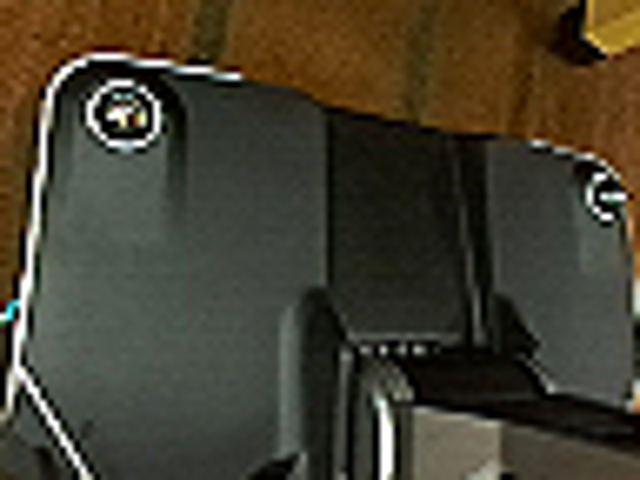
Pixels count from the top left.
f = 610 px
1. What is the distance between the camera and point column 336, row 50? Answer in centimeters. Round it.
approximately 89 cm
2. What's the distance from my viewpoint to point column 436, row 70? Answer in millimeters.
approximately 965 mm
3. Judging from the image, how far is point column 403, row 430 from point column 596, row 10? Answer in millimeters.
approximately 879 mm
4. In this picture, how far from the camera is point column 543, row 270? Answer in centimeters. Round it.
approximately 64 cm
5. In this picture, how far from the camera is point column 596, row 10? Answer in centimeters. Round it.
approximately 99 cm
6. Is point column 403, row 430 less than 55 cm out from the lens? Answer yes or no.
yes
